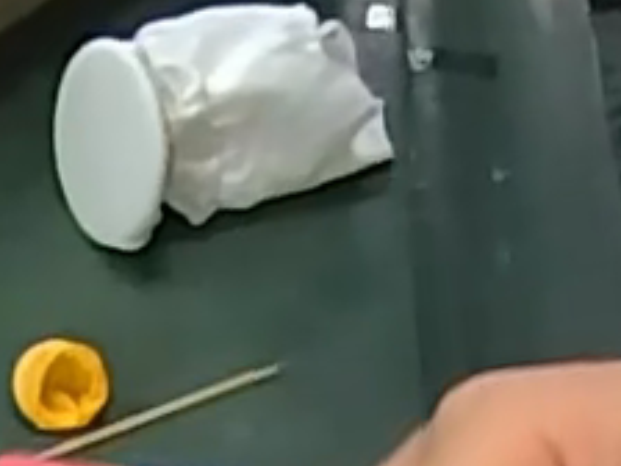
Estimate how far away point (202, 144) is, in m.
0.411
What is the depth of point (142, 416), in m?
0.380
